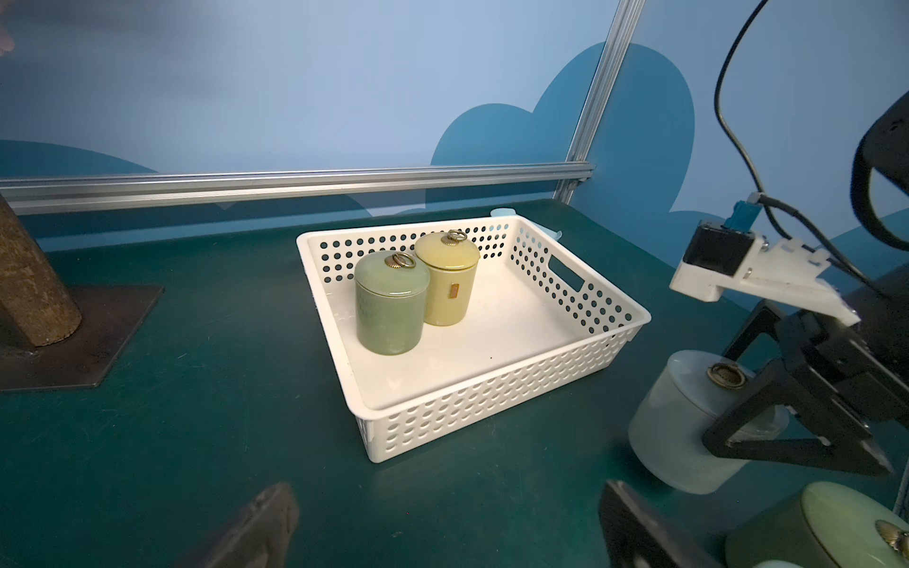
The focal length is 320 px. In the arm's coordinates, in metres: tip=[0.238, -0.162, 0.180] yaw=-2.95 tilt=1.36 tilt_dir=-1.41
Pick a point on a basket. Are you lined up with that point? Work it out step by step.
Basket: pixel (467, 412)
Going straight down, the gripper lands: below the image
Error right in the image ≈ 0.039 m
Error up in the image ≈ 0.125 m
Image right, in the arm's axes = (cos(yaw), sin(yaw)) = (cos(-2.95), sin(-2.95)) = (-0.982, -0.190)
Image up, in the arm's axes = (-sin(yaw), cos(yaw)) = (0.190, -0.982)
Move = error right * image right + error up * image up = 0.039 * (-0.982, -0.190) + 0.125 * (0.190, -0.982) = (-0.015, -0.130) m
Goal = tip + move = (0.238, -0.162) + (-0.015, -0.130) = (0.223, -0.292) m
Length of the move = sqrt((-0.015)^2 + (-0.130)^2) = 0.131 m
Lined up (within 0.02 m)? 0.131 >= 0.02, so no
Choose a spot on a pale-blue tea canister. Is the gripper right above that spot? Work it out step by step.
Pale-blue tea canister: pixel (679, 422)
Going straight down, the gripper lands: below the image
Error right in the image ≈ 0.193 m
Error up in the image ≈ 0.095 m
Image right, in the arm's axes = (cos(yaw), sin(yaw)) = (cos(-2.95), sin(-2.95)) = (-0.982, -0.190)
Image up, in the arm's axes = (-sin(yaw), cos(yaw)) = (0.190, -0.982)
Move = error right * image right + error up * image up = 0.193 * (-0.982, -0.190) + 0.095 * (0.190, -0.982) = (-0.171, -0.130) m
Goal = tip + move = (0.238, -0.162) + (-0.171, -0.130) = (0.067, -0.292) m
Length of the move = sqrt((-0.171)^2 + (-0.130)^2) = 0.215 m
Lined up (within 0.02 m)? 0.215 >= 0.02, so no
